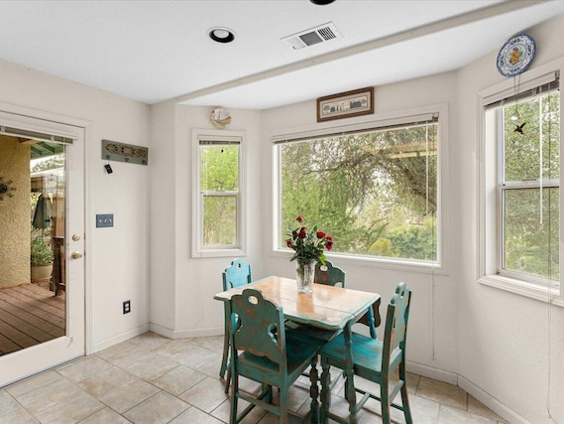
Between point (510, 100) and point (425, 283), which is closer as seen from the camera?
point (510, 100)

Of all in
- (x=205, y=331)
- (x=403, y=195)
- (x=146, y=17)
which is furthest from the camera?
(x=205, y=331)

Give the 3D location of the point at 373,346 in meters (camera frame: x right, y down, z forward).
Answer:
(0.61, 0.90, 2.02)

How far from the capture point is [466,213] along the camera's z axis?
2392mm

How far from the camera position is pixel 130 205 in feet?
10.7

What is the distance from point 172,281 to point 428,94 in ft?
10.1

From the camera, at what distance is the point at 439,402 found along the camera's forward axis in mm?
2213

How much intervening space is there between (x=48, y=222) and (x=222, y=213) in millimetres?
1624

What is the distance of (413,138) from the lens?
8.89 feet

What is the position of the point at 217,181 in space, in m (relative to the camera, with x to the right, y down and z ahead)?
(-0.74, -0.35, 3.40)

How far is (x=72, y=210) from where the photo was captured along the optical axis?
2.77 meters

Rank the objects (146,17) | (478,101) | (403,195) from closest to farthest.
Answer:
(146,17)
(478,101)
(403,195)

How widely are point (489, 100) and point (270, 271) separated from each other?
2.53 metres

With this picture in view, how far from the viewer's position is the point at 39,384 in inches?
93.4

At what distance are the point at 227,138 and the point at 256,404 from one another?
8.44 ft

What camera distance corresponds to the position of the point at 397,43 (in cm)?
204

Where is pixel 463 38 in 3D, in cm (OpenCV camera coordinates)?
(118, -113, 197)

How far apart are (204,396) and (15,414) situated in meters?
1.28

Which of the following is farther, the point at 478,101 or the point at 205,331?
the point at 205,331

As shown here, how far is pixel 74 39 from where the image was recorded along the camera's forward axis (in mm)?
2052

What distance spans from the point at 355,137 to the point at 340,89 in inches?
19.1

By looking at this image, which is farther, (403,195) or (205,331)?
(205,331)

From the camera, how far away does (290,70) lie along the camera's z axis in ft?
8.11
